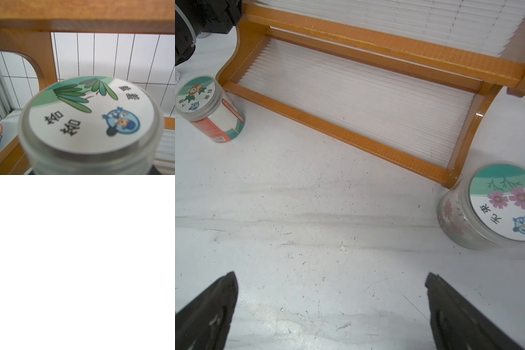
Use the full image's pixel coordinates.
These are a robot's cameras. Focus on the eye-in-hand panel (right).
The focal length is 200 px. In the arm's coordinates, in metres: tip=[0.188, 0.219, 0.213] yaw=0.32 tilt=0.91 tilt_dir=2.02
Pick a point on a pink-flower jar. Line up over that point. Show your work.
Pink-flower jar: pixel (510, 206)
Where the gripper would land: (353, 278)
Offset right in the image ≈ 0.165 m
Offset up in the image ≈ 0.064 m
Image right, in the arm's axes = (cos(yaw), sin(yaw)) = (cos(0.32), sin(0.32)) = (0.949, 0.315)
Image up, in the arm's axes = (-sin(yaw), cos(yaw)) = (-0.315, 0.949)
Move = offset right * image right + offset up * image up = 0.165 * (0.949, 0.315) + 0.064 * (-0.315, 0.949) = (0.136, 0.113) m
Goal = tip + move = (0.188, 0.219) + (0.136, 0.113) = (0.324, 0.332) m
Distance to move = sqrt(0.136^2 + 0.113^2) = 0.177 m
Lined up before the move (within 0.02 m)? 0.177 >= 0.02, so no
